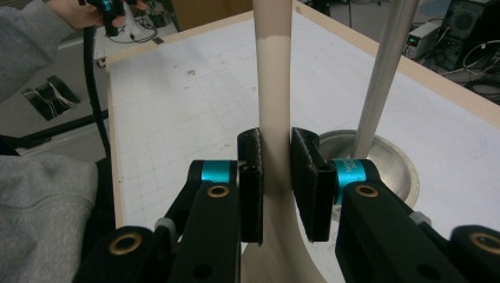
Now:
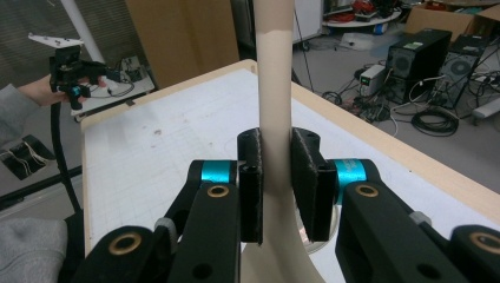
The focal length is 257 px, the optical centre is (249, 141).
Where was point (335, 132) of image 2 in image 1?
[408, 85]
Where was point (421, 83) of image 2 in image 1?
[484, 45]
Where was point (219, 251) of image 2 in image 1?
on the gripper
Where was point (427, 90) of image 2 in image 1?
[486, 55]
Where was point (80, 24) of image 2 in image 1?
out of view
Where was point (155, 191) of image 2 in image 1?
[190, 136]
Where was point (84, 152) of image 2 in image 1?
[110, 90]
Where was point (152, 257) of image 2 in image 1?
on the gripper
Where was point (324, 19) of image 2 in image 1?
out of view
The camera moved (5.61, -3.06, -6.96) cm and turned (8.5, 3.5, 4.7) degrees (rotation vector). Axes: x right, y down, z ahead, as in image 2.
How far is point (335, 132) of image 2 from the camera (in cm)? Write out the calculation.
In image 1: (408, 85)
Lens distortion: small
Corrected for the turn = (408, 85) rotated by (-8.5, -3.5, -4.7) degrees = (380, 114)
Parallax in x = 380 - 335 = 45 px
Pixels from centre = 380 - 249 = 131 px
Depth = (focal length * move right - pixels from centre * move ahead) / parallax = (257 * 5.61 - 131 * (-6.96)) / 45 = (1441.77 - (-911.76)) / 45 = 2353.53 / 45 = 52.3 cm
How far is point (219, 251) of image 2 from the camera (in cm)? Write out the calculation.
In image 1: it moves with the camera, so can't triangulate
Depth by eye ≈ 4.9 cm
